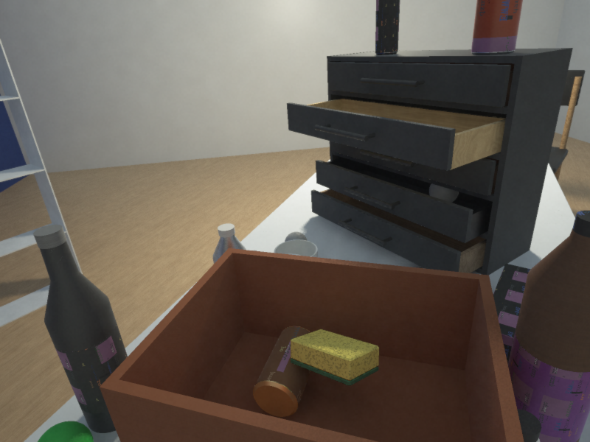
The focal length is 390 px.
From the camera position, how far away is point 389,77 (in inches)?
34.53

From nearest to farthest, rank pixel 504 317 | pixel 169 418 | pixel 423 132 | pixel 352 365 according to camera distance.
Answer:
pixel 169 418 < pixel 352 365 < pixel 504 317 < pixel 423 132

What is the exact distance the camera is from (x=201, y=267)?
2132 millimetres

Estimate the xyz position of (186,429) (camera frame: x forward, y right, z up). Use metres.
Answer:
(0.394, -0.108, -0.208)

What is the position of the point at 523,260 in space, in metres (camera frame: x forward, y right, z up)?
(0.879, 0.510, -0.088)

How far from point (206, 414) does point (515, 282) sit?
0.580 metres

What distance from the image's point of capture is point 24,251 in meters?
2.442

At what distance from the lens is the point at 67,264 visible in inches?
18.60

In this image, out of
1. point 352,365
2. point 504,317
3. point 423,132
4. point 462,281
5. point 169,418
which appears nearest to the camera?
point 169,418

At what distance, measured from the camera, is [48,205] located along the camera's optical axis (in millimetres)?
1935

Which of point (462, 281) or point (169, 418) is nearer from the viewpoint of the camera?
point (169, 418)

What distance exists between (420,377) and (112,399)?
1.407 ft

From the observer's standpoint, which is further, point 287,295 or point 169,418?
point 287,295

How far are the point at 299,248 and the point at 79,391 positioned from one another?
484 mm

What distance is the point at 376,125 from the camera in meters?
0.764

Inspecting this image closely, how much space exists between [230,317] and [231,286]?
54 mm

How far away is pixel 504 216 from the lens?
793 mm

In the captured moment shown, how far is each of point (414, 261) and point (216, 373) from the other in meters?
0.484

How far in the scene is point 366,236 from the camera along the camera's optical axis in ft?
3.050

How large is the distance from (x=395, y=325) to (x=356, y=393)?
11.6 centimetres

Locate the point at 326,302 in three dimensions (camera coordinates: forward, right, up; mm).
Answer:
(635, 50, -131)

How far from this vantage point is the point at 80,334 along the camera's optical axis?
0.484 meters
